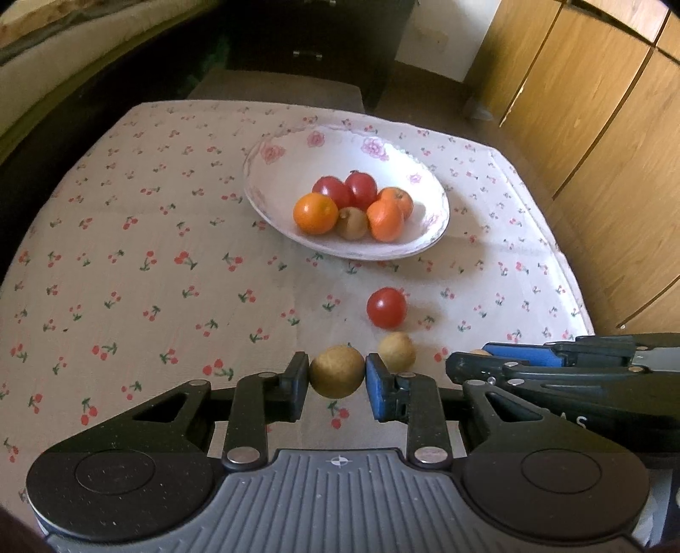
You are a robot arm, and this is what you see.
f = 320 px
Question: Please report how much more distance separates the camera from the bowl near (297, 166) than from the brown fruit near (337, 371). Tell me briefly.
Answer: Depth-wise, the bowl near (297, 166) exceeds the brown fruit near (337, 371) by 6.1 inches.

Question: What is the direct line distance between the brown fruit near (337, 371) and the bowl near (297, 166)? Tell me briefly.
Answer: Between the brown fruit near (337, 371) and the bowl near (297, 166), the distance is 8.9 inches.

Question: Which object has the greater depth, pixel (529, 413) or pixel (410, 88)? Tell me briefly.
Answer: Checking pixel (529, 413) against pixel (410, 88), the farther from the camera turns out to be pixel (410, 88).

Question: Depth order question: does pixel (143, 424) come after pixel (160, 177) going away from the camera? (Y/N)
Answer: N.

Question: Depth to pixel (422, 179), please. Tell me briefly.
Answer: From where the picture was taken, pixel (422, 179) is about 12.0 inches away.

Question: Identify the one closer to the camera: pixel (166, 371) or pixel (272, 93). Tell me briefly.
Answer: Of pixel (166, 371) and pixel (272, 93), the lower depth value goes to pixel (166, 371).

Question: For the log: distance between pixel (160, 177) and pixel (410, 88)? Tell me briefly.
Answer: distance from pixel (160, 177) to pixel (410, 88) is roughly 53.7 inches

